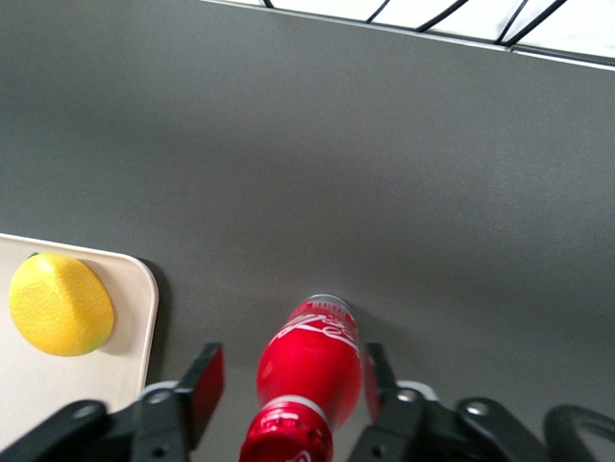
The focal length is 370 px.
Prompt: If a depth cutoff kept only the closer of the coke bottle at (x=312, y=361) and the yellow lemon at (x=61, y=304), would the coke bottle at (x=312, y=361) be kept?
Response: yes

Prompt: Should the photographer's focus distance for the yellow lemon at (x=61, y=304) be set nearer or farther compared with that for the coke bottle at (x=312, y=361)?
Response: farther

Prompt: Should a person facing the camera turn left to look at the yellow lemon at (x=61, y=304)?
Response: no

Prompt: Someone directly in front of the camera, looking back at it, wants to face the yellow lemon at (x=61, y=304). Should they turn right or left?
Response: right

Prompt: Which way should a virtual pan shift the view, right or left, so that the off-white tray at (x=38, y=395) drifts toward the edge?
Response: right

